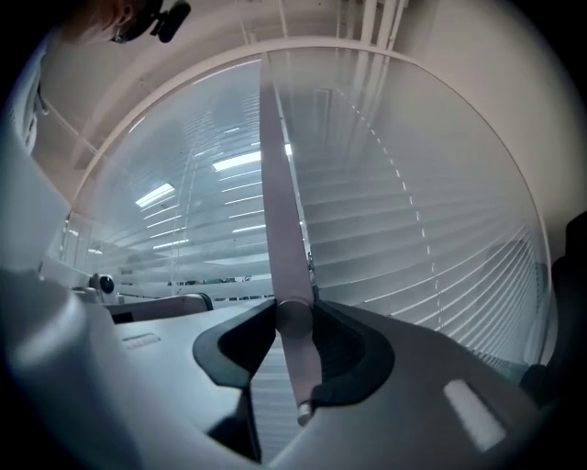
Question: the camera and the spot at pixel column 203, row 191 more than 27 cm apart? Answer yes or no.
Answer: no

